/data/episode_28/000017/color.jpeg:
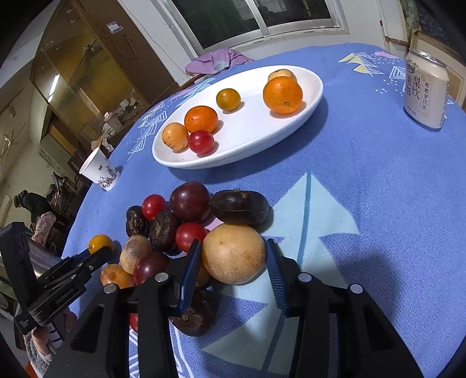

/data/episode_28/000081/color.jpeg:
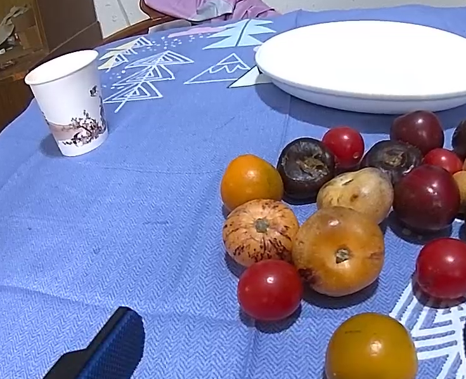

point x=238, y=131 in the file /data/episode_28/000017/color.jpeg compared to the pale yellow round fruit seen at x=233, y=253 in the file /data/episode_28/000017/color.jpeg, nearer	the pale yellow round fruit seen at x=233, y=253 in the file /data/episode_28/000017/color.jpeg
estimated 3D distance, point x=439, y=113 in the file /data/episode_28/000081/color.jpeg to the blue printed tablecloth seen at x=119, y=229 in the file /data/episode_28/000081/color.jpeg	28.4 cm
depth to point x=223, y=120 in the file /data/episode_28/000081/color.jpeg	35.7 cm
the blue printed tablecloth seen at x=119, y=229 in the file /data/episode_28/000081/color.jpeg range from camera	25.8 cm
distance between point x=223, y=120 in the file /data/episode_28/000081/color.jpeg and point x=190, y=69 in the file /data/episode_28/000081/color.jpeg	16.7 cm
